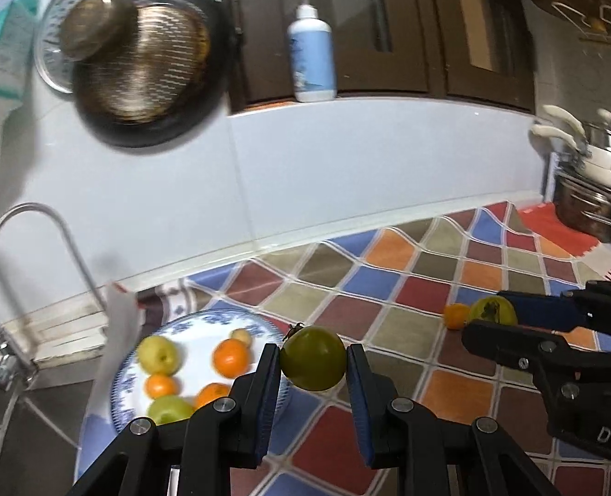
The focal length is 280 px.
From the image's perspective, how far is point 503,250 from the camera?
409mm

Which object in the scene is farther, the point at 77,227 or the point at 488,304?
the point at 77,227

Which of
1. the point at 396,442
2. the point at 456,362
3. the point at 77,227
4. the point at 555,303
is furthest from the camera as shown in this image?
the point at 77,227

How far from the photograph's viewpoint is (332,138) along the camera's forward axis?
1.256ft

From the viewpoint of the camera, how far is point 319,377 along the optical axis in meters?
0.107

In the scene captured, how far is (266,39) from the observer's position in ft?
1.151

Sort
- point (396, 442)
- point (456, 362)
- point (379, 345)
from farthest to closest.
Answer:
point (379, 345) > point (456, 362) > point (396, 442)

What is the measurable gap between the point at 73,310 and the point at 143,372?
0.231 m

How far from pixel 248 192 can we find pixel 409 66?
1.225 feet

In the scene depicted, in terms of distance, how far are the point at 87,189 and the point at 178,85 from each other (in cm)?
19.5

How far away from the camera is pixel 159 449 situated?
2.28 inches

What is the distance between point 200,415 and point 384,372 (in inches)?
8.76

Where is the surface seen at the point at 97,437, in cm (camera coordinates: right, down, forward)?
(-22.7, 19.2, 19.0)

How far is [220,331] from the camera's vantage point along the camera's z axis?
0.327m

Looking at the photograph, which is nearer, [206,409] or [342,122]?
[206,409]

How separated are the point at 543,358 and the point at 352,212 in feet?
1.242

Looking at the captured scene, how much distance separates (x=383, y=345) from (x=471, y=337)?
0.175 meters

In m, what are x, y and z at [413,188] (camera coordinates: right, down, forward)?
(0.180, -0.105, 0.450)

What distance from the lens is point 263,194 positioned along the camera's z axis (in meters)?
0.392

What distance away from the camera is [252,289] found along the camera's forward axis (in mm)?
401

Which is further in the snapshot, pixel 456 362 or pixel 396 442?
pixel 456 362

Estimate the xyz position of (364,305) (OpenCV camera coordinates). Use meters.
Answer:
(0.073, 0.071, 0.343)

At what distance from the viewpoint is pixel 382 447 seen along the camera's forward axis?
0.061 m
